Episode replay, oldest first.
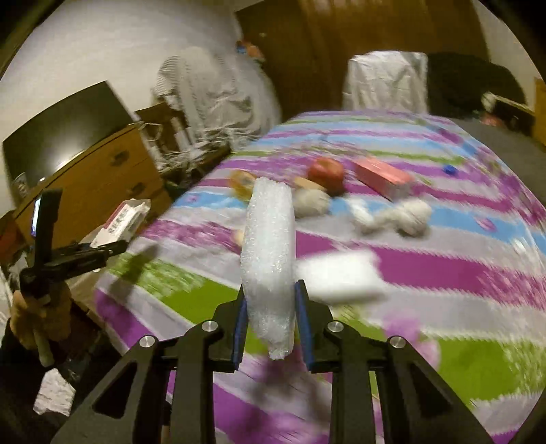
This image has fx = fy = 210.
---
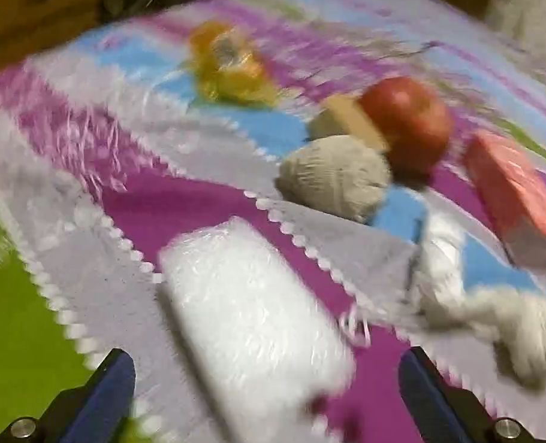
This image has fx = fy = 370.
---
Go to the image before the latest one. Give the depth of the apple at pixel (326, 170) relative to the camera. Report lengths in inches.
~13.3 inches
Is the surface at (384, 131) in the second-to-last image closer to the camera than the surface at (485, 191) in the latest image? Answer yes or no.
no
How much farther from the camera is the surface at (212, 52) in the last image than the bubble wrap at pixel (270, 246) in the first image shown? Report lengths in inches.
6.5 inches
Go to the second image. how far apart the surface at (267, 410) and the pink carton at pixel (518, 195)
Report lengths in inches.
~9.0 inches
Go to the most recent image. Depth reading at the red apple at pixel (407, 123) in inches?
~9.3 inches
